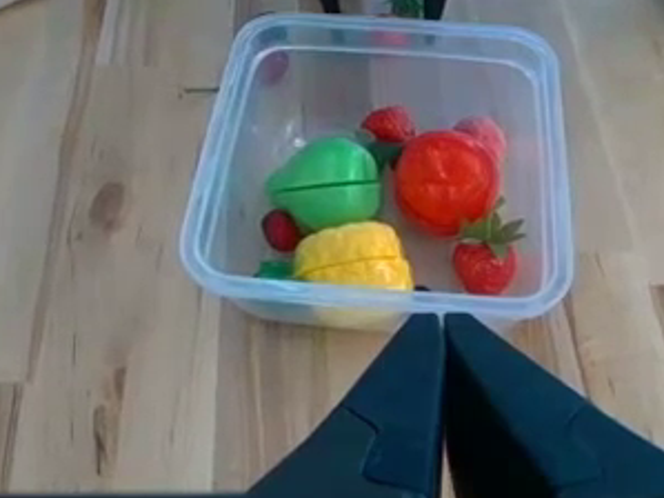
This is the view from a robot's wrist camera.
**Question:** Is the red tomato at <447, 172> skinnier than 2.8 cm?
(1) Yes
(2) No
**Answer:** 2

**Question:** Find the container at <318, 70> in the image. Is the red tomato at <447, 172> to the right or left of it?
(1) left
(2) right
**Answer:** 2

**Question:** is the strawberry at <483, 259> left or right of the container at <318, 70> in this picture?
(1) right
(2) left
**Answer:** 1

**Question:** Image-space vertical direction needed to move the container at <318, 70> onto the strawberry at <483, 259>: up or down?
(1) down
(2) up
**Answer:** 1

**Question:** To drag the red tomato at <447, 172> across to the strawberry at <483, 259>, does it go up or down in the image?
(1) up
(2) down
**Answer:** 2

